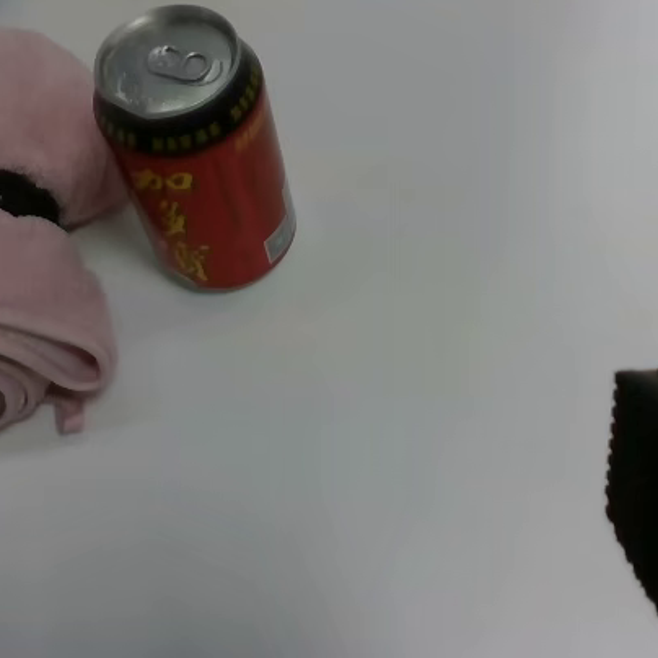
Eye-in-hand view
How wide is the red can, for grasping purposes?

To grasp the red can, the gripper must open about 2.1 inches.

